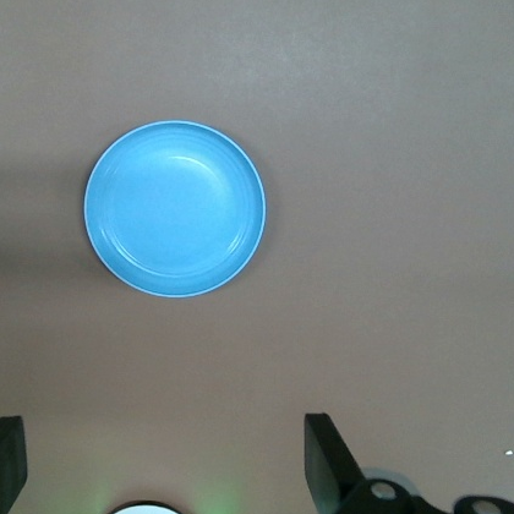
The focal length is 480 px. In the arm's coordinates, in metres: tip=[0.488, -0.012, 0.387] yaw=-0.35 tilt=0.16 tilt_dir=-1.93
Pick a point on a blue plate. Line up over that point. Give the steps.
Blue plate: at (176, 209)
Spot straight below the gripper: (184, 207)
Gap right in the picture ≈ -0.009 m
Gap up in the picture ≈ -0.002 m
Picture right, in the arm's axes = (cos(yaw), sin(yaw)) = (cos(-0.35), sin(-0.35)) = (0.939, -0.343)
Picture up, in the arm's axes = (-sin(yaw), cos(yaw)) = (0.343, 0.939)
Move = gap right * picture right + gap up * picture up = -0.009 * (0.939, -0.343) + (-0.002) * (0.343, 0.939) = (-0.009, 0.001) m
New position = tip + move = (0.488, -0.012) + (-0.009, 0.001) = (0.479, -0.011) m
Length of the move = sqrt((-0.009)^2 + 0.001^2) = 0.009 m
Lined up to begin with (within 0.02 m)? 0.009 < 0.02, so yes
